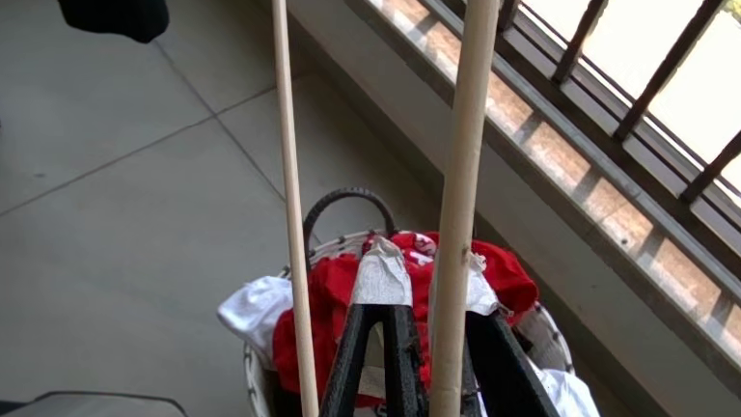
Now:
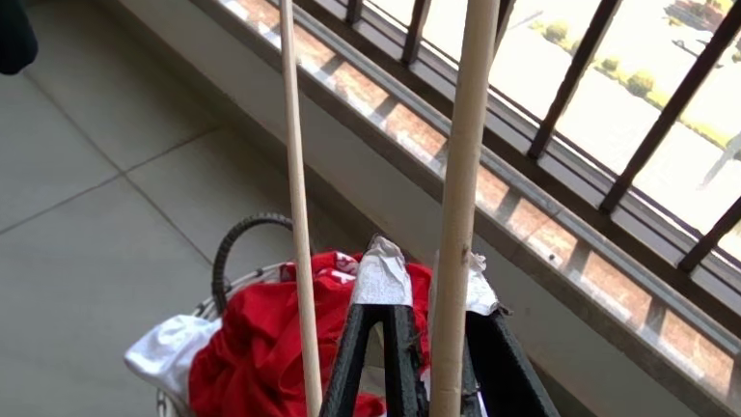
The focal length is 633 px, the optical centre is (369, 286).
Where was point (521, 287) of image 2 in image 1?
[590, 267]
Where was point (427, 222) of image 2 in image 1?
[505, 194]
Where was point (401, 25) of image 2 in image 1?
out of view
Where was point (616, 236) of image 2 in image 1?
[692, 226]
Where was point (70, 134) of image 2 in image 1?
[167, 73]
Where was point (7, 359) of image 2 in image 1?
[107, 288]
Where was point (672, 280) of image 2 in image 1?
out of view
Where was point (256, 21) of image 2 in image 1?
out of view
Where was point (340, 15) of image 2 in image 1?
out of view
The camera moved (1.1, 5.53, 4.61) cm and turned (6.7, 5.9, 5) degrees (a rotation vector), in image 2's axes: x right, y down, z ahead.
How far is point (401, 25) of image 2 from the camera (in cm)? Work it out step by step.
Match in image 1: out of view, so can't triangulate
Estimated depth ≈ 99.8 cm
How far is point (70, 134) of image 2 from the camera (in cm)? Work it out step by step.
Match in image 1: (167, 73)
Lens distortion: small
Corrected for the turn = (167, 73) rotated by (-6.7, -5.9, -5) degrees = (85, 167)
Parallax in y = 167 − 134 = 33 px
Pixels from centre = 167 − 286 = -119 px
Depth = (focal length × move down − pixels from centre × move ahead) / parallax = (633 × 5.53 − (-119) × 4.61) / 33 = (3500.49 − (-548.59)) / 33 = 4049.08 / 33 = 122.7 cm
